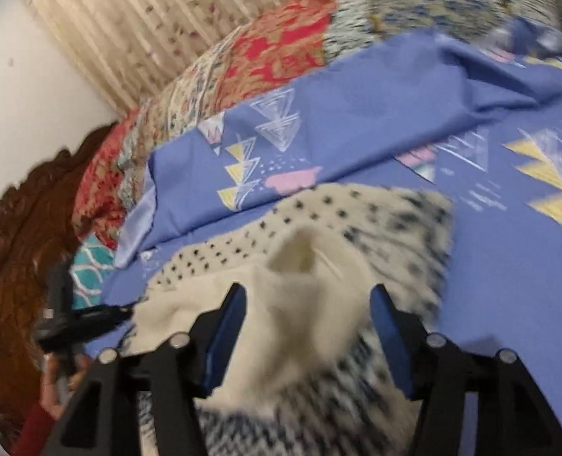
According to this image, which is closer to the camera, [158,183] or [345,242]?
[345,242]

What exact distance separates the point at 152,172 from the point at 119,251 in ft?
0.918

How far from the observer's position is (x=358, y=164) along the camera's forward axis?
28.3 centimetres

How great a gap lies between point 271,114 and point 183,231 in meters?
0.254

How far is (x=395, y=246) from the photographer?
17.9 cm

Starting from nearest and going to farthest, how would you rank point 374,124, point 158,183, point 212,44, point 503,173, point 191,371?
point 191,371, point 503,173, point 374,124, point 158,183, point 212,44

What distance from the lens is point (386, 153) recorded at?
0.262 metres

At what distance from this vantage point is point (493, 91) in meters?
0.180

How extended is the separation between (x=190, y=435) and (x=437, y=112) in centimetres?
31.1

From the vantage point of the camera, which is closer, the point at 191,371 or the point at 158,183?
the point at 191,371

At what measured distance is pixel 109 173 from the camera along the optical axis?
68.9 cm

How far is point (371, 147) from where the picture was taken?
27.2cm

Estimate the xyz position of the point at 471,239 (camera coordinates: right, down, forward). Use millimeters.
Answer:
(152, 9, 168)

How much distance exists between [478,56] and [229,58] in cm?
42.3

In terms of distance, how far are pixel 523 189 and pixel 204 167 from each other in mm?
451

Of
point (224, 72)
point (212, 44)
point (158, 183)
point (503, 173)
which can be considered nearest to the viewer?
point (503, 173)

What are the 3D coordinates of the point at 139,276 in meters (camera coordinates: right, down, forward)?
(-0.323, 0.108, 0.522)

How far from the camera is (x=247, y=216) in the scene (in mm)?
362

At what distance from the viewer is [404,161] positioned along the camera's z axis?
0.251 m

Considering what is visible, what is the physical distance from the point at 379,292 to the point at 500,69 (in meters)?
0.290

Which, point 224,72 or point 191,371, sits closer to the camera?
point 191,371

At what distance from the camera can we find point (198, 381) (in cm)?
6.3

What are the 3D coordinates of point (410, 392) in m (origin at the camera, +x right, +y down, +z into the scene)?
(0.036, 0.048, 0.057)
